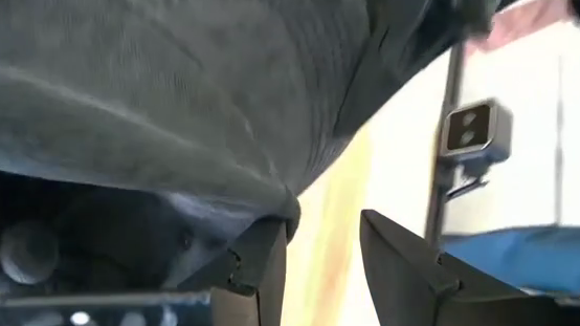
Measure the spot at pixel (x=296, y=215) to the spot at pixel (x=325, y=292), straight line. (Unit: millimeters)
151

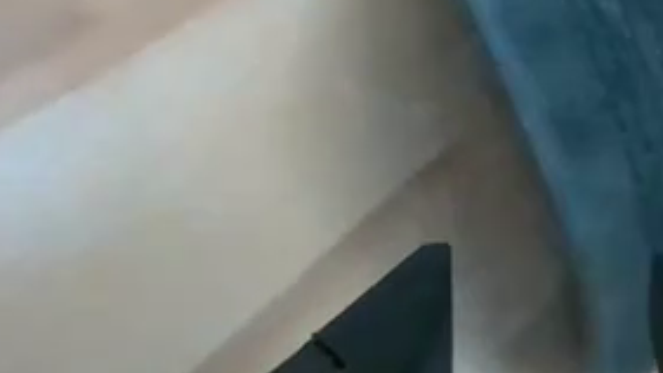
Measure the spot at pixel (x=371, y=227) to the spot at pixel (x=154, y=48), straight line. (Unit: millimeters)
49

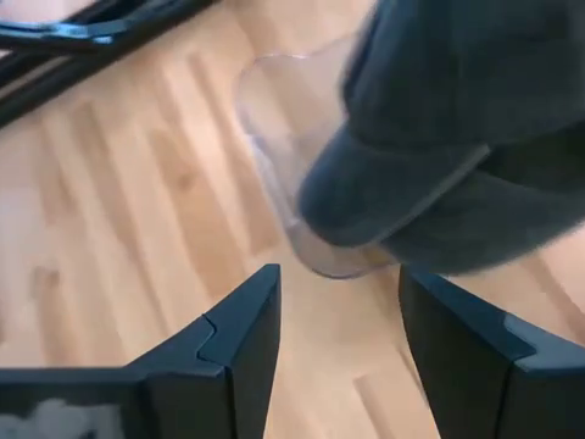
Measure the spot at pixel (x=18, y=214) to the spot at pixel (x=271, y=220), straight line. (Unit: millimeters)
289

